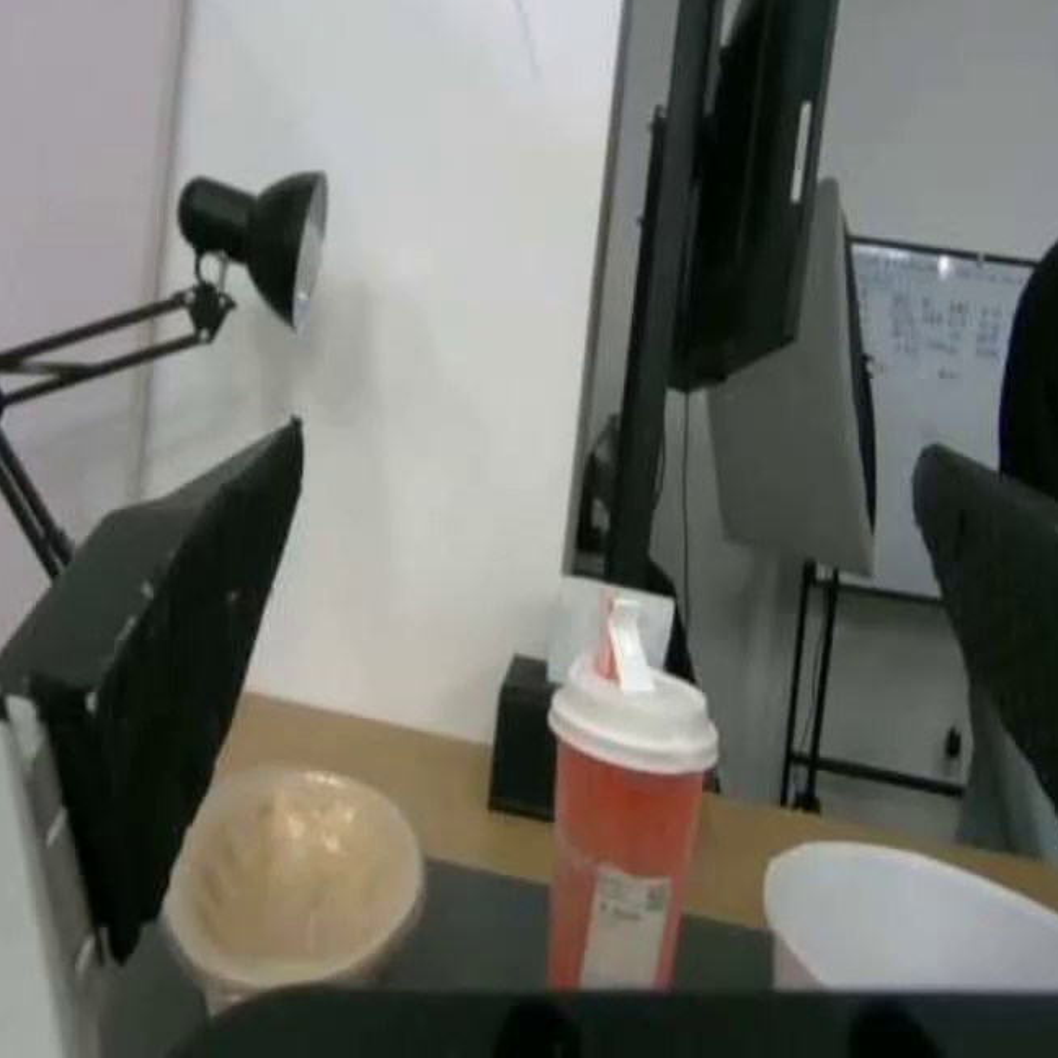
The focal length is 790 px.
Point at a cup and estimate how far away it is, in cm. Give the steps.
Position in the image: (635, 750)
Edge pixels: (555, 825), (696, 825)
Apparent size = 696 - 555 = 141 px
True size ≈ 7.1 cm
Depth = focal length · true size / apparent size = 790 · 7.1 / 141 = 39.8 cm
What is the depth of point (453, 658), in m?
0.949
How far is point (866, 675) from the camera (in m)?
2.936
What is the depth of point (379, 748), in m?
0.874
